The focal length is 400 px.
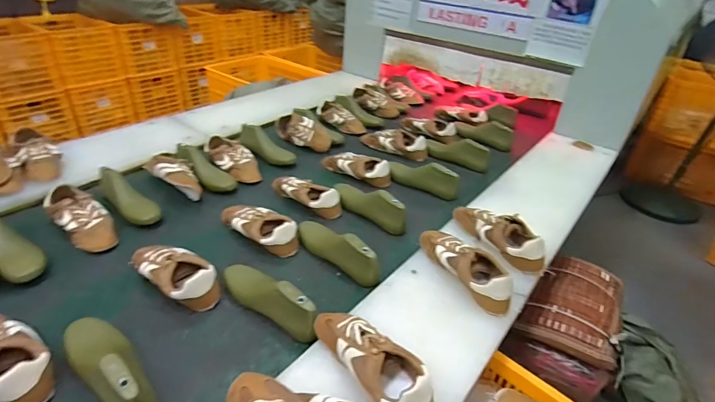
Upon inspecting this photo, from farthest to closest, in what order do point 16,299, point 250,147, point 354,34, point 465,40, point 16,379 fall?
point 354,34
point 465,40
point 250,147
point 16,299
point 16,379

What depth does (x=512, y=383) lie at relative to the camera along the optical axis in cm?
80.5

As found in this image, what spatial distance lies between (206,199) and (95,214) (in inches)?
10.46

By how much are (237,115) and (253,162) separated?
39.9 centimetres

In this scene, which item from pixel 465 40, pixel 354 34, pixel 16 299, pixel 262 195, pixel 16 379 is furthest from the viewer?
pixel 354 34

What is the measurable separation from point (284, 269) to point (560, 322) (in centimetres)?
66.5

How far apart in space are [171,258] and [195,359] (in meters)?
0.22

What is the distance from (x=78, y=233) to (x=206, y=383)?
1.680 ft

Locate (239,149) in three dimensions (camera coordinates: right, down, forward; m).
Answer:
(-0.366, -0.159, 1.247)

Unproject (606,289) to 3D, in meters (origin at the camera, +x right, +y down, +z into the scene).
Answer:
(0.655, 0.232, 1.062)

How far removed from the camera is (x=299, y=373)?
25.05 inches

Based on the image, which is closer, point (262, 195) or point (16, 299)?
point (16, 299)

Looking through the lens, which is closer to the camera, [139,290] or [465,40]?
[139,290]

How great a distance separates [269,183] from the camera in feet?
3.96

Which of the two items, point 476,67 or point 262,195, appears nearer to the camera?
point 262,195

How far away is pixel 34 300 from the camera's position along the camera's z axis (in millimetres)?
784

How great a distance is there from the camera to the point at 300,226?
1.00m

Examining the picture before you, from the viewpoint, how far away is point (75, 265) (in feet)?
2.93

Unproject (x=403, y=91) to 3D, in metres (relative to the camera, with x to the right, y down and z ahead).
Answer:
(0.214, -0.513, 1.883)

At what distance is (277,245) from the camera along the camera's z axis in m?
0.96

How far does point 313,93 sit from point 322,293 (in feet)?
3.50

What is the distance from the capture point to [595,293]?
3.382 feet

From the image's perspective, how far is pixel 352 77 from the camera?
6.269 ft
